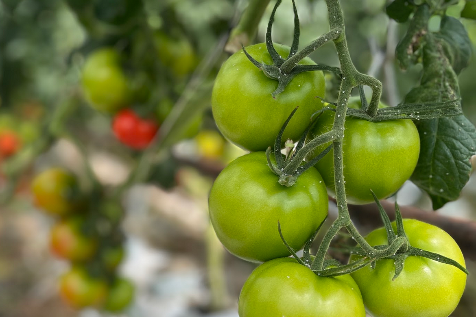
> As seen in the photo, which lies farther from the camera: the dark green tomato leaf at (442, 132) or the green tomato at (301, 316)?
The dark green tomato leaf.
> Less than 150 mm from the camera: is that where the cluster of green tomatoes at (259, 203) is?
No.
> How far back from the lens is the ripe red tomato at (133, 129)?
742 mm.
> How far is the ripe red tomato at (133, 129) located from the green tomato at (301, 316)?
439 mm.
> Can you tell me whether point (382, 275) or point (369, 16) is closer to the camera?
Point (382, 275).
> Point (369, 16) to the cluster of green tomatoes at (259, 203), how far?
687 mm.
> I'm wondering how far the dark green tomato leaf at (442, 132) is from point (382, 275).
109 mm.
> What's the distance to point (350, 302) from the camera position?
351 mm.
